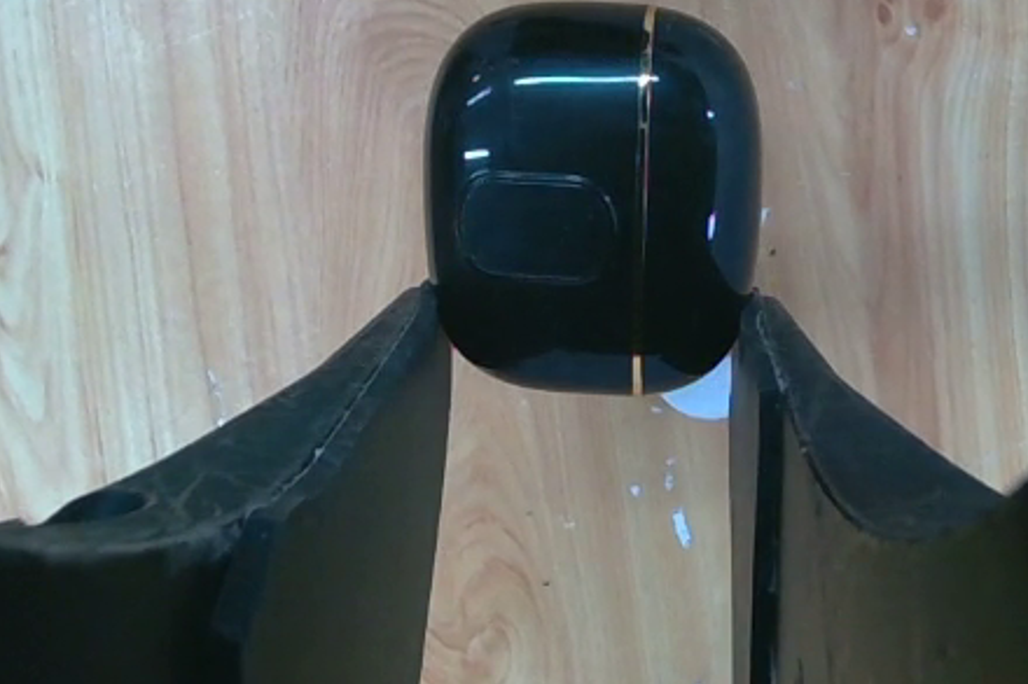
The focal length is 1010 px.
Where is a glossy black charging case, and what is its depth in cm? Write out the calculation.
Pixel: (596, 199)
Opposite edges: (583, 391), (600, 2)
Span in pixels = sqrt((600 - 583)**2 + (391 - 2)**2) = 389 px
Physical span ~ 5.2 cm
Distance from the camera = focal length * physical span / span in pixels = 1010 * 5.2 / 389 = 13.5 cm
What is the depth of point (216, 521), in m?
0.070
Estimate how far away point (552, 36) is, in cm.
12.7
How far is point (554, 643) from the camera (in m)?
0.219
